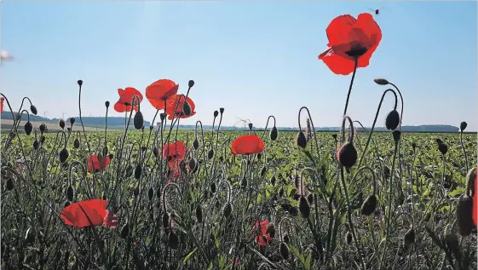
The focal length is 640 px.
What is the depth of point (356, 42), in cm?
60.9
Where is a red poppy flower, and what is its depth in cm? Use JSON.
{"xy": [350, 43], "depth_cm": 61.1}
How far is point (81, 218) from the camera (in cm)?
66.9
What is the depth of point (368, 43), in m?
0.611
